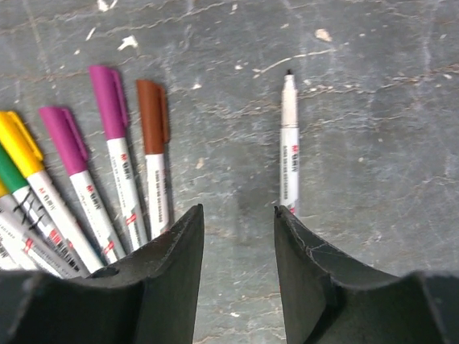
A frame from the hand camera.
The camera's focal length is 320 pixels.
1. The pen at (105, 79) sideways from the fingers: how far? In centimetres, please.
left 7
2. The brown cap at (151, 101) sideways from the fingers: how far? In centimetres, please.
left 5
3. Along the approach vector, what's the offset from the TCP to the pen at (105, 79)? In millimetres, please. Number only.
72
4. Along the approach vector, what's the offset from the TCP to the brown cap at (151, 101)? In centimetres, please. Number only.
6
